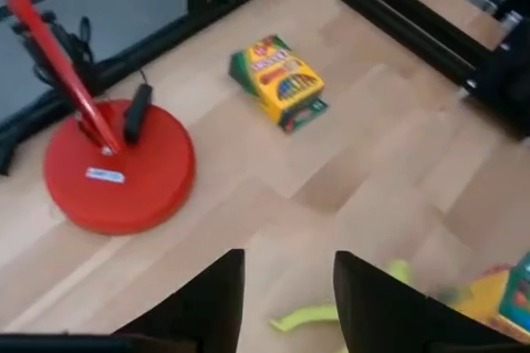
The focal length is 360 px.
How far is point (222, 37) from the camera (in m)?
0.478
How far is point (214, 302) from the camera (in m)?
0.071
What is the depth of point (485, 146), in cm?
46.6
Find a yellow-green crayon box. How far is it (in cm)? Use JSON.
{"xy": [274, 75], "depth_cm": 42.2}
